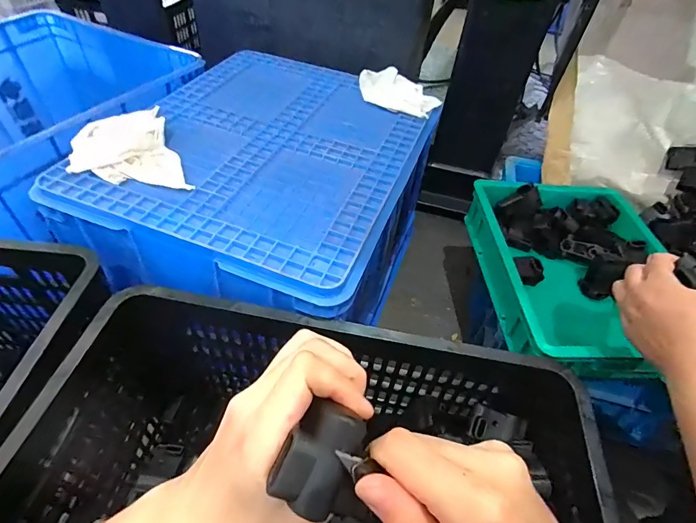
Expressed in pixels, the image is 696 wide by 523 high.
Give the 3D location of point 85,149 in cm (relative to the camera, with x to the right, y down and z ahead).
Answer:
(-36.6, -15.6, 56.2)

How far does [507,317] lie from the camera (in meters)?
0.56

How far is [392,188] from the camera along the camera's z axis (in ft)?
1.93

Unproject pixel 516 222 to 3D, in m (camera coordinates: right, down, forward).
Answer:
(0.280, -0.066, 0.671)

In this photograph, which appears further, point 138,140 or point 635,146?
point 635,146

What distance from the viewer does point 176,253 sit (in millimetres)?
507

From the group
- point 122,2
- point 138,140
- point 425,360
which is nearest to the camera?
point 425,360

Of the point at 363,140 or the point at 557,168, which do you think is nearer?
the point at 363,140

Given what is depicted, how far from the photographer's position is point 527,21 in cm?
69.0

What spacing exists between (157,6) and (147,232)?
0.66 metres

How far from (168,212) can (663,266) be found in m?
0.55

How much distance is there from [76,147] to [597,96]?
93.6cm

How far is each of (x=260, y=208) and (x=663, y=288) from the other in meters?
0.46

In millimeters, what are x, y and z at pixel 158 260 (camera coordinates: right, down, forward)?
(-249, -1, 531)

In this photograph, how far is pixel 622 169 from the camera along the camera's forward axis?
83.5 cm

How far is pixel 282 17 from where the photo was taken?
0.82 meters

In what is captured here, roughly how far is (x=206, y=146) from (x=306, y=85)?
260 mm

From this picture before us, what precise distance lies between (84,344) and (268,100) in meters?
0.50

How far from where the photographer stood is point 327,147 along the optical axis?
64.6cm

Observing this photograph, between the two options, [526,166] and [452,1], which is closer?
[526,166]

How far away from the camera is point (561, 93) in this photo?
798mm

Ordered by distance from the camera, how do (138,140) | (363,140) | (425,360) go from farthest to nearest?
(363,140), (138,140), (425,360)

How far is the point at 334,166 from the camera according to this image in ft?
2.02
